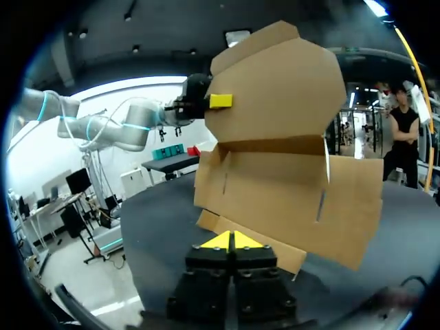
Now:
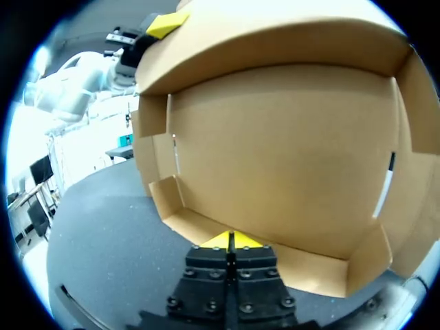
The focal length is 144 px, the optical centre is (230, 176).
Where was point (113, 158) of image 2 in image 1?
[149, 170]
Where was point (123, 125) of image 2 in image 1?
[157, 139]
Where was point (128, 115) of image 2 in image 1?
[162, 131]
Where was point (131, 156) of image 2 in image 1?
[170, 170]
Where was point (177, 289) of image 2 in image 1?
on the gripper
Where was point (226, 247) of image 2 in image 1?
on the gripper
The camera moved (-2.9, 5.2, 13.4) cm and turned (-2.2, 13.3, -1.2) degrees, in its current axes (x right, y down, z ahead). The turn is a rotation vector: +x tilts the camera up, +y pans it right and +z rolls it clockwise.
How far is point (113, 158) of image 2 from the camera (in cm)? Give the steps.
Same point in image 1: (149, 170)
Lens distortion: too large to triangulate
Estimated depth ≈ 154.6 cm
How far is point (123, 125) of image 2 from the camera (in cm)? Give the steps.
Same point in image 1: (157, 139)
Lens distortion: too large to triangulate
Estimated depth ≈ 161.1 cm
